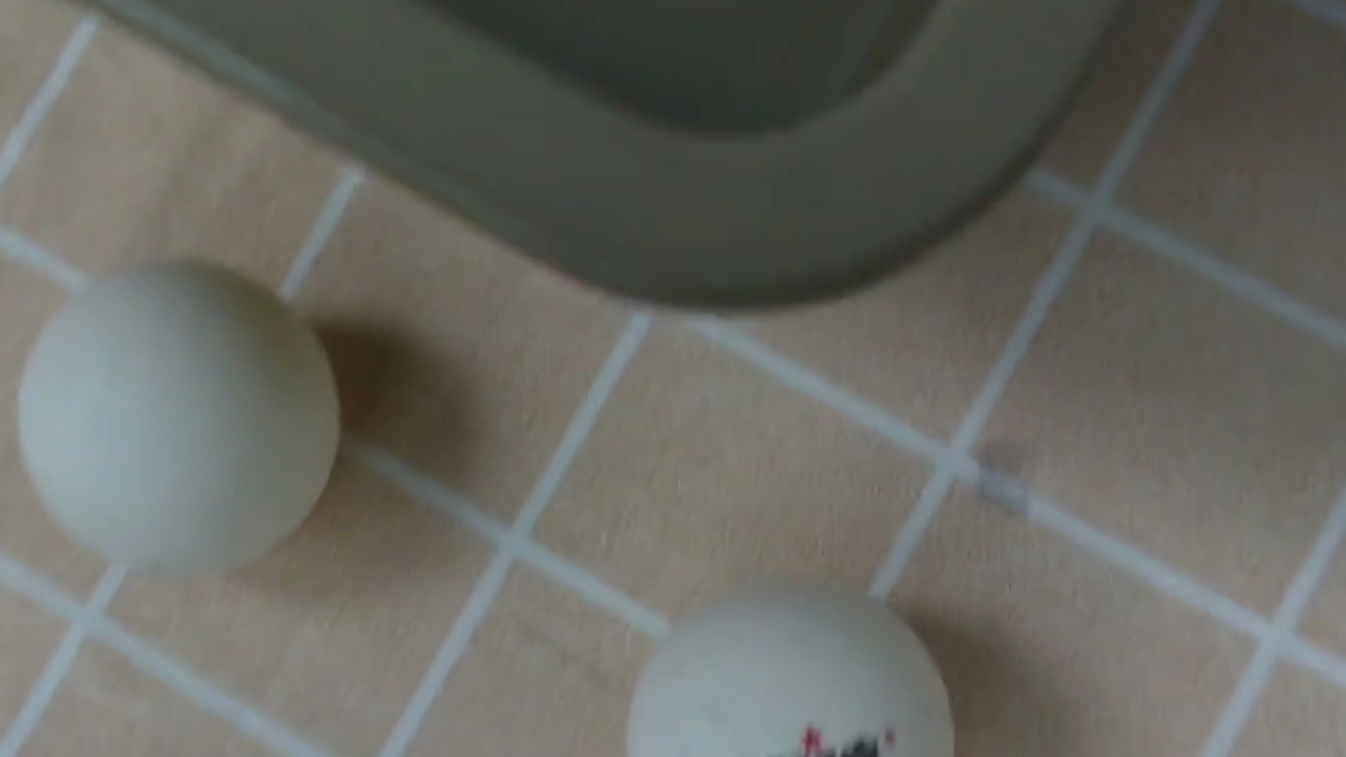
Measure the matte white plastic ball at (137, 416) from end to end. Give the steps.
True size ≈ 3.9 cm
Edges: (19, 416), (337, 416)
Size in the image = 337 - 19 = 318 px
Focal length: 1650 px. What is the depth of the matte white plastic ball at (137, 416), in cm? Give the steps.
Distance = focal length × true size / size in the image = 1650 × 3.9 / 318 = 20.2 cm
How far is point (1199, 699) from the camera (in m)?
0.218
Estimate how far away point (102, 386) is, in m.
0.202
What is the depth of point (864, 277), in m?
0.142
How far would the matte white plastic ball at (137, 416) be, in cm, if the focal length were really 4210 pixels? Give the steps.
Distance = focal length × true size / size in the image = 4210 × 3.9 / 318 = 51.6 cm
